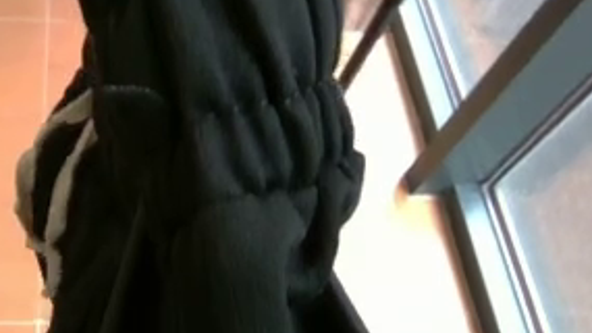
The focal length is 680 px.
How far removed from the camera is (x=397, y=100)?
1.822 metres

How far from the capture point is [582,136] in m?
1.408

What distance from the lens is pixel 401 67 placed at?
1890 millimetres

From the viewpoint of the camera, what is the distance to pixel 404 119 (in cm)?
179.4

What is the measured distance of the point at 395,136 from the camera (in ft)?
5.759

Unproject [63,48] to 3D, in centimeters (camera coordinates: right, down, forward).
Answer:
(-57.4, -29.5, 160.7)

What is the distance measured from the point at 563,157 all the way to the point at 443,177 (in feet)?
0.830

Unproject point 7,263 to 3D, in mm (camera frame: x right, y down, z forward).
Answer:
(-580, 192, 1268)

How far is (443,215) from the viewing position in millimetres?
1656

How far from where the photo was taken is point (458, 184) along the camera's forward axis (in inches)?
64.45

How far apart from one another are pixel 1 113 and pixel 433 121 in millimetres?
1032

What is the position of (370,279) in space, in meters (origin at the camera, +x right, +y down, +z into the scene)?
(0.155, 0.245, 1.504)

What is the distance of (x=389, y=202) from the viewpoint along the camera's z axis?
1.633 metres

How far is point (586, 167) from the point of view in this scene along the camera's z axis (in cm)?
139.4
